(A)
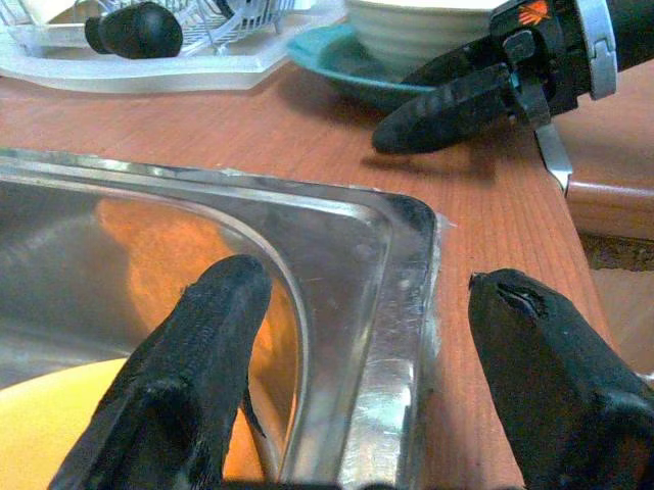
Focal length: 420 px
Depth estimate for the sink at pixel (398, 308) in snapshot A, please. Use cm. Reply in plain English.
The camera is 15.1 centimetres from the sink at pixel (398, 308) in snapshot A.
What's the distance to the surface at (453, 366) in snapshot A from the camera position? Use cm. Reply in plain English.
About 13.7 centimetres.
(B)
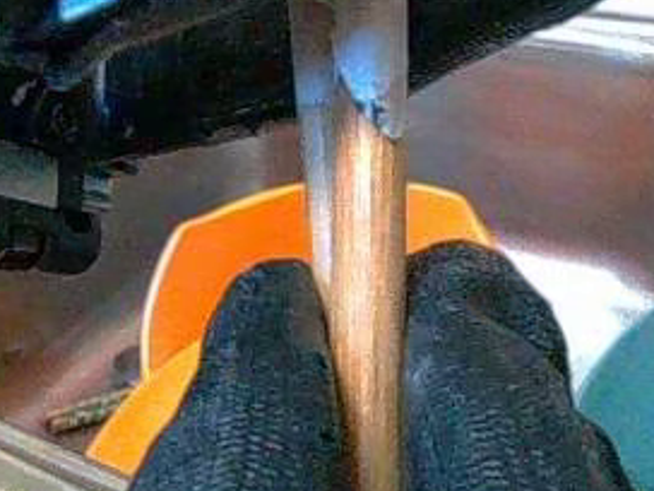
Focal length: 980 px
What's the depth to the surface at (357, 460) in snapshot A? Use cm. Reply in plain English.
Roughly 10.7 centimetres.
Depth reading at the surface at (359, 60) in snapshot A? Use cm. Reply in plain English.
33.2 centimetres from the camera.
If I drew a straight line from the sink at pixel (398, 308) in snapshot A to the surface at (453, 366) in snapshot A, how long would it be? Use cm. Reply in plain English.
roughly 2.7 centimetres
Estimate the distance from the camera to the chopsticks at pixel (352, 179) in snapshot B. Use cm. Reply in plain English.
About 9.2 centimetres from the camera.
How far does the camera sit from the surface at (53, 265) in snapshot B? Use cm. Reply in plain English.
The camera is 13.6 centimetres from the surface at (53, 265) in snapshot B.
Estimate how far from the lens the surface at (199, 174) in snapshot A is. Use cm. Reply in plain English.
Roughly 22.9 centimetres from the viewpoint.
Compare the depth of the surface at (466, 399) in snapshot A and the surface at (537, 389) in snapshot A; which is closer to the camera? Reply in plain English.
The surface at (537, 389) in snapshot A is the nearer one.
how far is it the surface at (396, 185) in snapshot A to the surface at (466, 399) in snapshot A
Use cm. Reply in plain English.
My estimate is 12.8 centimetres.
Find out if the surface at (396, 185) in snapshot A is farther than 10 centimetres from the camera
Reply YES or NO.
YES
